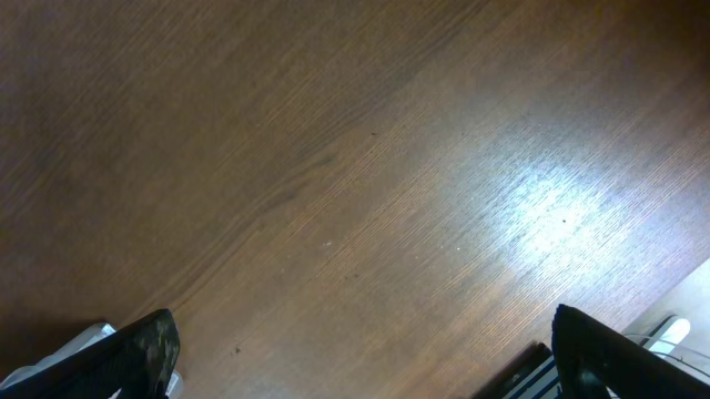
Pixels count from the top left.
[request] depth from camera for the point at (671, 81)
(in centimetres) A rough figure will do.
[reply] About 36 cm
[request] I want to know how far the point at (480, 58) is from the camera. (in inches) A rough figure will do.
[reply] About 14 in
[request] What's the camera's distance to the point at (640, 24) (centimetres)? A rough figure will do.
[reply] About 35 cm
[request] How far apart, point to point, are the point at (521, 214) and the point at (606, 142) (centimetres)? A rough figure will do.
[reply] About 11 cm
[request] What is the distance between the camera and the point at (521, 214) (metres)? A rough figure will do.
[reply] About 0.38 m
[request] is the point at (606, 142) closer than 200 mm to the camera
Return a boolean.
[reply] False
